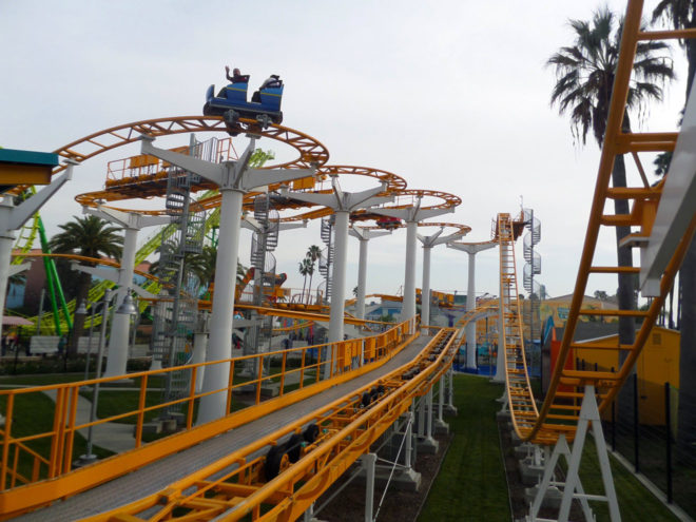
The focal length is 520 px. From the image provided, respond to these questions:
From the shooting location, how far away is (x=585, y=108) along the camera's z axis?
21484mm

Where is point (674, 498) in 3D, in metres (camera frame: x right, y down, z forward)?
(7.73, 5.62, 12.35)

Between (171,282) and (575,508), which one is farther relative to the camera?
(171,282)

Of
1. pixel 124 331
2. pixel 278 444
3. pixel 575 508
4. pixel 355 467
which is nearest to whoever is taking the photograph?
pixel 278 444

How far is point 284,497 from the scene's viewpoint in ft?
19.0

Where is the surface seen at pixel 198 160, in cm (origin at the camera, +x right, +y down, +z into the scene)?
(-483, -325, 1689)

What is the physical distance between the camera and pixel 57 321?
45031 mm

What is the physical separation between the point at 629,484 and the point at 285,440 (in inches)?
405

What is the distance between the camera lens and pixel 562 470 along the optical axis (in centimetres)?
1566

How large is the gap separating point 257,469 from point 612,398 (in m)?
5.73

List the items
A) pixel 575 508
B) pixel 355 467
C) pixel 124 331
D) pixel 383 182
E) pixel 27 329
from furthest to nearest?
pixel 27 329 → pixel 124 331 → pixel 383 182 → pixel 355 467 → pixel 575 508

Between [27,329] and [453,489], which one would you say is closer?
[453,489]

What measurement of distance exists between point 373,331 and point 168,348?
15.7 metres

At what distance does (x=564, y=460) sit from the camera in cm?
1664

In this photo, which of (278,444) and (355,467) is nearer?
(278,444)

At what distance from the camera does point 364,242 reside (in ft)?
126

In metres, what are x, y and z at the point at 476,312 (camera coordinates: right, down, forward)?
(9.38, 3.78, 38.19)

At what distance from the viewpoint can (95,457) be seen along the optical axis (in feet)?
42.7

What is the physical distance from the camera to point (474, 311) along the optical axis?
34.9 meters

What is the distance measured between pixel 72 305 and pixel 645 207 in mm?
57440

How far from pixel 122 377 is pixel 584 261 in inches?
226

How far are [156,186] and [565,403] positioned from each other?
22680 mm

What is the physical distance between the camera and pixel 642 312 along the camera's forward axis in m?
5.93
